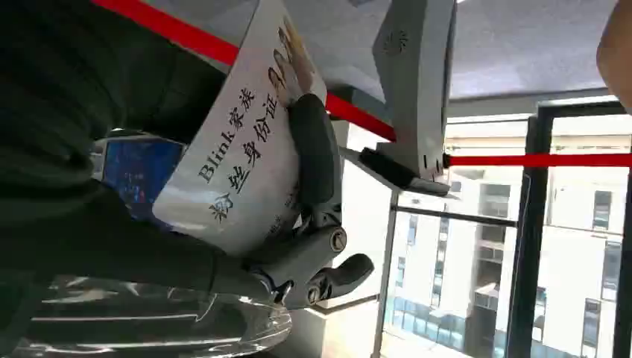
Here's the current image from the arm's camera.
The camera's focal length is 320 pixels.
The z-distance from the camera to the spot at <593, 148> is two thousand five hundred thirty millimetres.
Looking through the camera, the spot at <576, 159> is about one thousand sixty-one millimetres away.
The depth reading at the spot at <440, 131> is one thousand one hundred sixty-eight millimetres.
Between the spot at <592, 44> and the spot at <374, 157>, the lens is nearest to the spot at <374, 157>.
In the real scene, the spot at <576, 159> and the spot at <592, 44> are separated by one thousand two hundred twenty-three millimetres, point to point.
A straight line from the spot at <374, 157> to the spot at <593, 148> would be two thousand five hundred two millimetres long.
